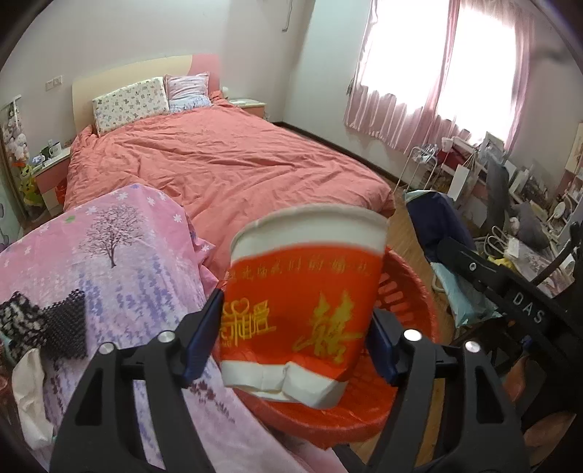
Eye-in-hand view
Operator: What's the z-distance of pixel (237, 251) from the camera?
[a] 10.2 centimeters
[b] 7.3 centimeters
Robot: [a] 10.2 centimeters
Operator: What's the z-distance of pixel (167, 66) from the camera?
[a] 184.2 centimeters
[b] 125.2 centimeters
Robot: [b] 125.2 centimeters
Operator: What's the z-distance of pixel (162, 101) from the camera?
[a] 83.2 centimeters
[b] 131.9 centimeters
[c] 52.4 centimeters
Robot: [b] 131.9 centimeters
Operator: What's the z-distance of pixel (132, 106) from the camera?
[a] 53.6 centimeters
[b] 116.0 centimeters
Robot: [b] 116.0 centimeters
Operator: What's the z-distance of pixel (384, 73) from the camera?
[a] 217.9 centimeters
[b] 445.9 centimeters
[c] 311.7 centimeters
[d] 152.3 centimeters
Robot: [d] 152.3 centimeters
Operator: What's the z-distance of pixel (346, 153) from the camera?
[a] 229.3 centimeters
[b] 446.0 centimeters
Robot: [a] 229.3 centimeters
